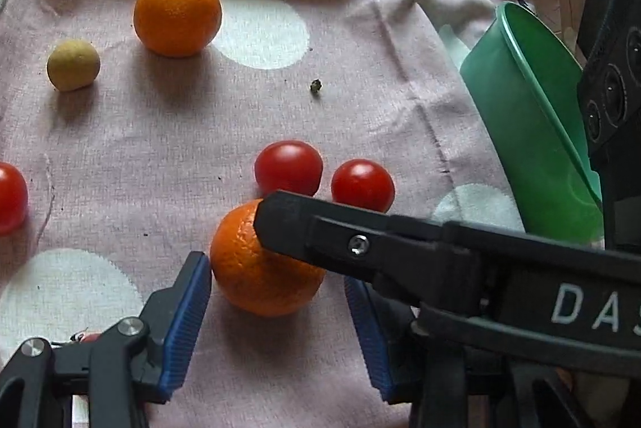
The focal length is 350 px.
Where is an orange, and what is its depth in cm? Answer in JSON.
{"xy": [265, 282], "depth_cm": 10.5}
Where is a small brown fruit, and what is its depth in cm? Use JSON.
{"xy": [74, 63], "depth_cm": 12.9}
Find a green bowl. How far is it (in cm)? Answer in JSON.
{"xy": [521, 76], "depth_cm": 15.1}
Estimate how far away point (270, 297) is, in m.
0.10
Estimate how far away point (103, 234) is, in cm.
12.5
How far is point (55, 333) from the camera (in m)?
0.10
